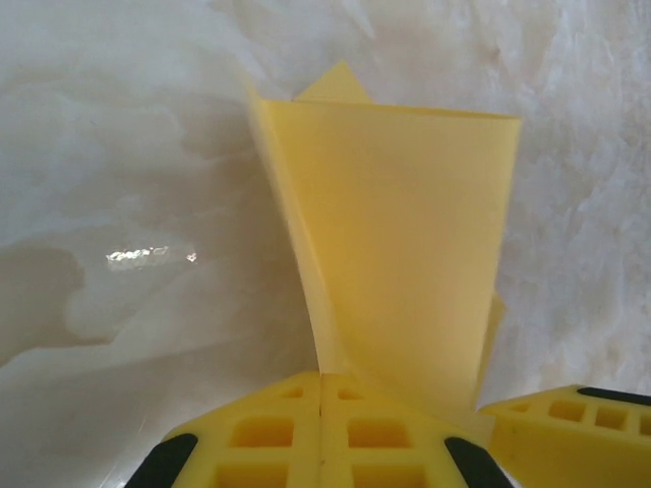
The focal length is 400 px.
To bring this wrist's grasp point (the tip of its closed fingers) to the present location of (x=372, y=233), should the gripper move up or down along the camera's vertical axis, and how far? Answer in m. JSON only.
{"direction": "up", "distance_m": 0.039}

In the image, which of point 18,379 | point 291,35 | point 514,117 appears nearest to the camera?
point 18,379

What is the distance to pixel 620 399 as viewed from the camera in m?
0.116

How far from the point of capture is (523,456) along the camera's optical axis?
121 millimetres

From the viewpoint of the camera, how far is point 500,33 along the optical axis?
7.79 inches

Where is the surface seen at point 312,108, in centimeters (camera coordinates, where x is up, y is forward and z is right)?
(4.2, 12.2, -0.2)

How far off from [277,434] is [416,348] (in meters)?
0.071

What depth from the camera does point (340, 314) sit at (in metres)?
0.132

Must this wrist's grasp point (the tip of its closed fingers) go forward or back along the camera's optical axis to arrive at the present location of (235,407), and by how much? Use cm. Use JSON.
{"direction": "back", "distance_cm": 2.1}

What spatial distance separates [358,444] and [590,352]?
0.245m

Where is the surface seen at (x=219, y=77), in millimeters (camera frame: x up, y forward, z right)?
(49, 115, -29)

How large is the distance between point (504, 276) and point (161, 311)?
0.160 metres

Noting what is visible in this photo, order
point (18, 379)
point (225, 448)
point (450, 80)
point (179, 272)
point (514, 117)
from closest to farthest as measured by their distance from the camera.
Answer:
point (225, 448)
point (18, 379)
point (179, 272)
point (450, 80)
point (514, 117)

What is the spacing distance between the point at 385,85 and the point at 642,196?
0.271 meters

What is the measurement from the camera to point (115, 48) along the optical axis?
100 mm

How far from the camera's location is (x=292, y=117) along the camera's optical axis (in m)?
0.123

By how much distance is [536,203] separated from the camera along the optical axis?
214mm

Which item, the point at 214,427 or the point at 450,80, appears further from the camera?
the point at 450,80

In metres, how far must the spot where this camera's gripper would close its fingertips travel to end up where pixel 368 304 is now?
0.042

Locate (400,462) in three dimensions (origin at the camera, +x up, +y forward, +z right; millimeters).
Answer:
(-31, 57, 12)

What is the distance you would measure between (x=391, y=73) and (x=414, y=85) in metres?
0.013

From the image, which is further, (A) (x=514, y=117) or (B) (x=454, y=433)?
(A) (x=514, y=117)

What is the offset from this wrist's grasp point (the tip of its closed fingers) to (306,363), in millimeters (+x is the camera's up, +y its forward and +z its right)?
(-4, 37, -5)

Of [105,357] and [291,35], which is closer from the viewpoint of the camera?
[105,357]

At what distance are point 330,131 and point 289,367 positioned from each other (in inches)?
2.94

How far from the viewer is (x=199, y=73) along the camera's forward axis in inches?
4.41

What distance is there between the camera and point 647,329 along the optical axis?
1.009 feet
